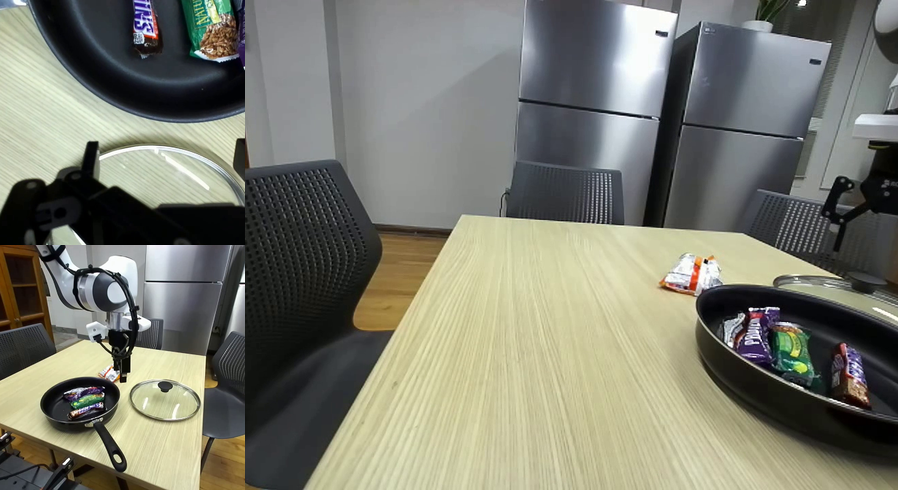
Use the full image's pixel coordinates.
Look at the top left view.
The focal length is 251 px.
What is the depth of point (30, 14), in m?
0.262
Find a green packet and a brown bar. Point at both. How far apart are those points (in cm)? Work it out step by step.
Green packet: at (208, 30), depth ≈ 24.0 cm
Brown bar: at (145, 27), depth ≈ 23.3 cm
Gap in the image plane ≈ 6.1 cm
Depth gap = 24.0 - 23.3 = 0.7 cm
Total distance = √(gap in the image plane² + depth gap²) = √(6.1² + 0.7²) = 6.1 cm
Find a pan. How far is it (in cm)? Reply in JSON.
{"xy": [165, 99], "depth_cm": 26.8}
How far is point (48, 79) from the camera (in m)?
0.281
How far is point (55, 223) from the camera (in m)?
0.102
